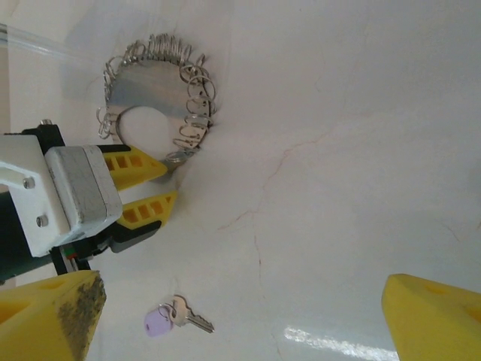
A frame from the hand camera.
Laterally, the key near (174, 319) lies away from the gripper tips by 59 mm left.
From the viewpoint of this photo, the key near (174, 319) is 261 mm away.
